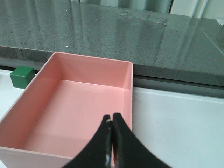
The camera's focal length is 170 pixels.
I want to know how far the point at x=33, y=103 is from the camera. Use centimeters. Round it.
41 cm
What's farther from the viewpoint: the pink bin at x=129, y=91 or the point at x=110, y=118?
the pink bin at x=129, y=91
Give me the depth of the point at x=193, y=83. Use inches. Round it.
22 in
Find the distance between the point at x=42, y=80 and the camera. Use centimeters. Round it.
45 cm
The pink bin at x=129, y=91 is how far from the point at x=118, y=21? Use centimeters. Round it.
50 cm
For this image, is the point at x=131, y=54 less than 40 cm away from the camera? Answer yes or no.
no
